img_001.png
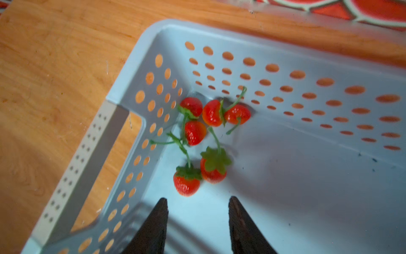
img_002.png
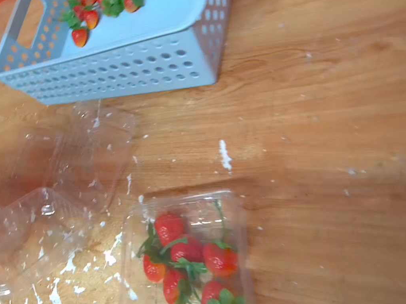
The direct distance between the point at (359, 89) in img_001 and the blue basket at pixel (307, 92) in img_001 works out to 1.0 inches.
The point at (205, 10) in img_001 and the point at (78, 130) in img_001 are 9.5 inches apart.
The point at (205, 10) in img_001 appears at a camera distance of 8.3 inches.
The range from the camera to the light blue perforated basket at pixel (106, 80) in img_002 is 11.1 inches.
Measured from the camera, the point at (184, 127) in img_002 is 10.5 inches away.
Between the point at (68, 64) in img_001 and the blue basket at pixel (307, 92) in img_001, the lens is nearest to the blue basket at pixel (307, 92) in img_001.
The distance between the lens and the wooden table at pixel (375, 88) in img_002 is 8.8 inches.
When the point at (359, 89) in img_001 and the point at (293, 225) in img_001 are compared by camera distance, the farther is the point at (293, 225) in img_001.
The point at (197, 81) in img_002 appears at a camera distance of 10.5 inches.
